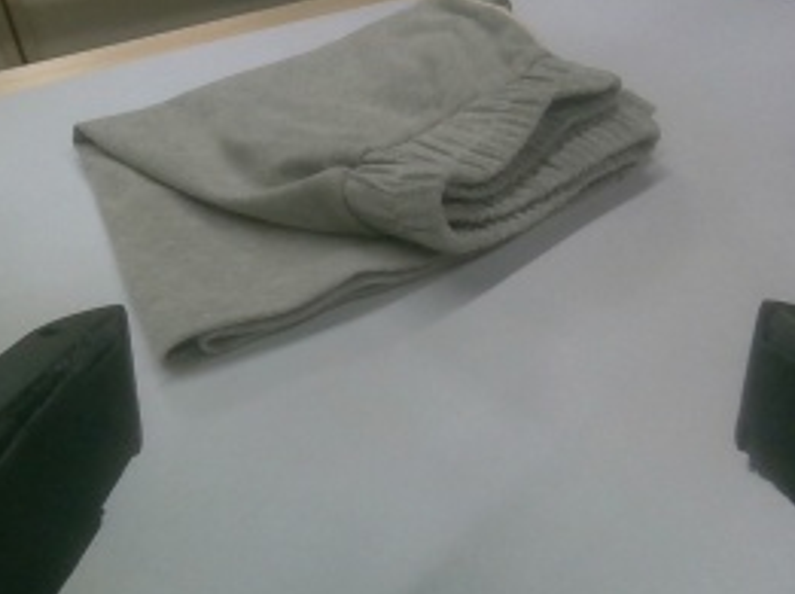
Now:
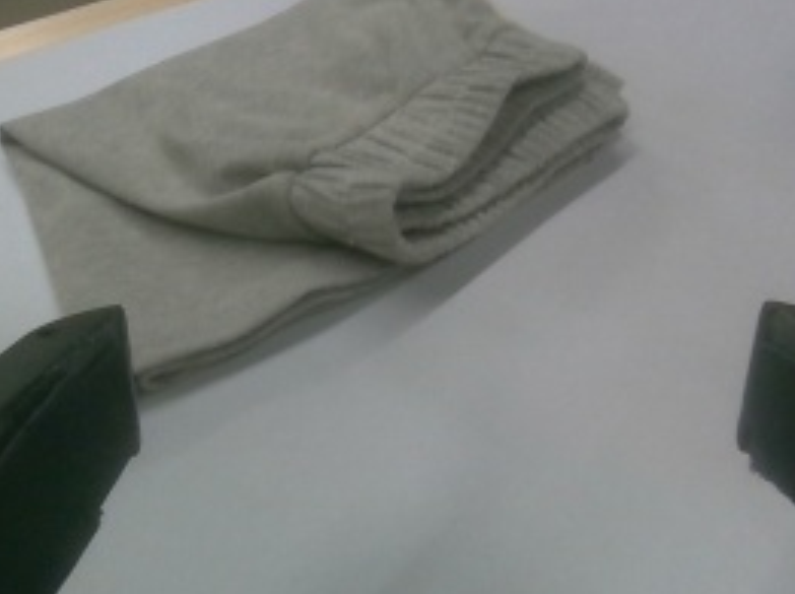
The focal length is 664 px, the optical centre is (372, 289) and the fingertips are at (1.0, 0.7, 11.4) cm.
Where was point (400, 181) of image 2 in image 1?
[449, 173]
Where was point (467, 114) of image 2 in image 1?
[509, 123]
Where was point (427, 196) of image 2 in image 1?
[471, 193]
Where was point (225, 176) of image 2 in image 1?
[282, 171]
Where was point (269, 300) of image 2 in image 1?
[321, 279]
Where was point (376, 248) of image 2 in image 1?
[422, 236]
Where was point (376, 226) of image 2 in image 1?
[424, 213]
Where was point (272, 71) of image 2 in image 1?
[326, 89]
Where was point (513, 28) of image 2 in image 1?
[552, 57]
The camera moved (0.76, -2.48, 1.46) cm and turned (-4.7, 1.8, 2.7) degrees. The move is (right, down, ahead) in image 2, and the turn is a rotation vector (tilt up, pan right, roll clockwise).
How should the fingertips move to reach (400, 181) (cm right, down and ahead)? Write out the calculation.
Match in image 1: (449, 173)
Lens distortion: small
Corrected for the turn = (449, 173) rotated by (4.7, -1.8, -2.7) degrees = (422, 113)
Disparity in y = 113 - 181 = -68 px
Pixels from centre = 113 - 289 = -176 px
Depth = (focal length × move down - pixels from centre × move ahead) / disparity = (664 × (-2.48) - (-176) × 1.46) / (-68) = (-1646.72 - (-256.96)) / (-68) = -1389.76 / (-68) = 20.4 cm
Right of the camera = (x - centre x) × depth / focal length = (400 - 372) × 20.4 / 664 = 0.9 cm
Down from the camera = (y - centre y) × depth / focal length = (181 - 289) × 20.4 / 664 = -3.3 cm
From the fingertips = (right, down, depth) - fingertips = (0.9, -3.3, 20.4) - (1.0, 0.7, 11.4) = (-0.1, -4.0, 9.0) cm
If I closed now, would that point be between the fingertips? no
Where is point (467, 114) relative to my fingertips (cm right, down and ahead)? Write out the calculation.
Match in image 1: (509, 123)
Lens distortion: small
Corrected for the turn = (509, 123) rotated by (4.7, -1.8, -2.7) degrees = (481, 59)
Disparity in y = 59 - 114 = -55 px
Pixels from centre = 59 - 289 = -230 px
Depth = (focal length × move down - pixels from centre × move ahead) / disparity = (664 × (-2.48) - (-230) × 1.46) / (-55) = (-1646.72 - (-335.8)) / (-55) = -1310.92 / (-55) = 23.8 cm
Right of the camera = (x - centre x) × depth / focal length = (467 - 372) × 23.8 / 664 = 3.4 cm
Down from the camera = (y - centre y) × depth / focal length = (114 - 289) × 23.8 / 664 = -6.3 cm
From the fingertips = (right, down, depth) - fingertips = (3.4, -6.3, 23.8) - (1.0, 0.7, 11.4) = (2.4, -7.0, 12.4) cm
If I closed now, would that point be between the fingertips? no
